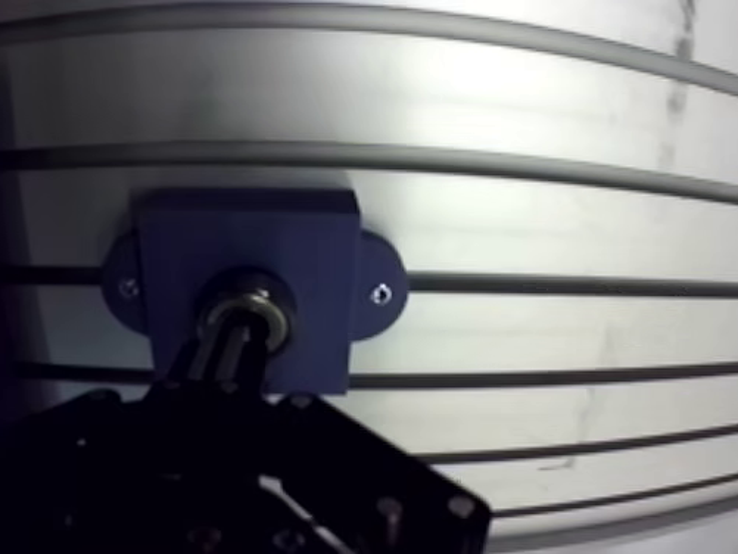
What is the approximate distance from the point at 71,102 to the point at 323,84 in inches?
3.59

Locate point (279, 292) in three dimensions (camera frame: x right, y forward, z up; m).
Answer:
(-0.030, 0.185, -0.005)

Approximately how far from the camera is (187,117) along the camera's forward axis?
18.4 cm

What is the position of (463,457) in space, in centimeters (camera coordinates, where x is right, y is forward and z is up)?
(5.0, 27.9, -9.3)

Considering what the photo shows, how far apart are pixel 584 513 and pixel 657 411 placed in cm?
8.5

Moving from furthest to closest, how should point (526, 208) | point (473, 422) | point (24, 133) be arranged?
point (473, 422) > point (526, 208) > point (24, 133)

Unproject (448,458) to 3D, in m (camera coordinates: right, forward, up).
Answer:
(0.042, 0.278, -0.093)

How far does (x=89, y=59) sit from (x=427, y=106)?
12.2 centimetres

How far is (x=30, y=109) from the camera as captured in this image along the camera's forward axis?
17.4cm

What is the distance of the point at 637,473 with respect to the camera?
0.304 metres

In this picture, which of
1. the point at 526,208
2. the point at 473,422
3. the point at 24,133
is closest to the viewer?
the point at 24,133

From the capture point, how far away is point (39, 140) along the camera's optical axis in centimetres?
18.0

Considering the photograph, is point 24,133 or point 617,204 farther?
point 617,204

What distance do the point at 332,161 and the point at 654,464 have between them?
0.873 ft

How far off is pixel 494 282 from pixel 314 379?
0.279 feet

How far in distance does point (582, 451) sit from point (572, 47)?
0.692 ft

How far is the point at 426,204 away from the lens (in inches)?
8.30

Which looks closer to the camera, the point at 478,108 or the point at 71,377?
the point at 478,108

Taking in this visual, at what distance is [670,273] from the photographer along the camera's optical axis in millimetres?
238

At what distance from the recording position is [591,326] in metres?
0.247

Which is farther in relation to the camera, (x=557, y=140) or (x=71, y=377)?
(x=71, y=377)

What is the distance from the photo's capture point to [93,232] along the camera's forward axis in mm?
199

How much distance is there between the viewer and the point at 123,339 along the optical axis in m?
0.222
